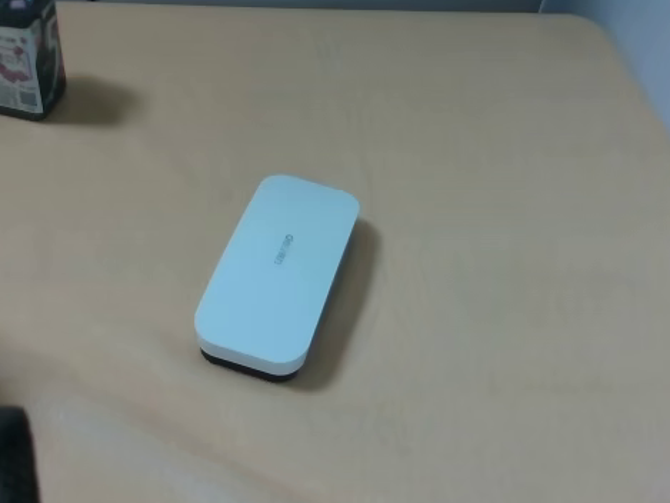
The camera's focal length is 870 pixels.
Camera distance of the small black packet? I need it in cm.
51.4 centimetres
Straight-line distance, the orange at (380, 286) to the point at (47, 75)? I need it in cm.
No orange visible
